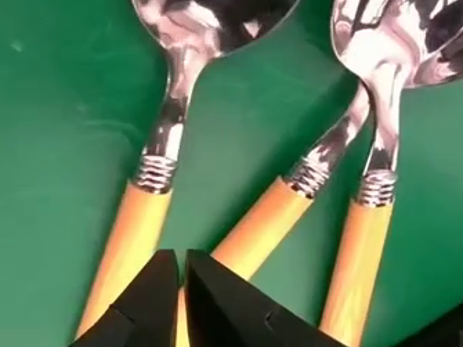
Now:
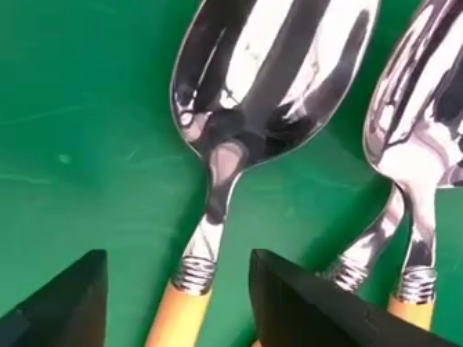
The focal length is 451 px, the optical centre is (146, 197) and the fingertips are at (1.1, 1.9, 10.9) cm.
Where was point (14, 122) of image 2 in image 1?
out of view
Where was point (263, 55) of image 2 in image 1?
out of view
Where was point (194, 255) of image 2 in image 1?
[154, 152]
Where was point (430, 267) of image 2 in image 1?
[390, 170]
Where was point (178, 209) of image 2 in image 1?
[137, 104]
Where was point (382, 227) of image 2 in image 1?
[345, 129]
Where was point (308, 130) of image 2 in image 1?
[273, 18]
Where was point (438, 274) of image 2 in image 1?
[399, 176]
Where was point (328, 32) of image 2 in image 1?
out of view
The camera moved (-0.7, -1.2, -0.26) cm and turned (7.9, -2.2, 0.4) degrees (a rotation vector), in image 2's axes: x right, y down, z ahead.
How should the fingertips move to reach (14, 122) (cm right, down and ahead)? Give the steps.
Match in image 1: out of view, so can't triangulate
Estimated depth ≈ 12.1 cm
Right of the camera = (x - centre x) × depth / focal length = (14 - 146) × 12.1 / 451 = -3.5 cm
Down from the camera = (y - centre y) × depth / focal length = (122 - 197) × 12.1 / 451 = -2.0 cm
Offset = (right, down, depth) - fingertips = (-3.5, -2.0, 12.1) - (1.1, 1.9, 10.9) = (-4.6, -3.9, 1.2) cm
Would the fingertips close on that exact spot? no
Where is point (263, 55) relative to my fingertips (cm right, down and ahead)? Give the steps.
Match in image 1: out of view, so can't triangulate
Estimated depth ≈ 10.2 cm
Right of the camera = (x - centre x) × depth / focal length = (263 - 146) × 10.2 / 451 = 2.6 cm
Down from the camera = (y - centre y) × depth / focal length = (55 - 197) × 10.2 / 451 = -3.2 cm
Offset = (right, down, depth) - fingertips = (2.6, -3.2, 10.2) - (1.1, 1.9, 10.9) = (1.5, -5.1, -0.7) cm
Would the fingertips close on that exact spot? no
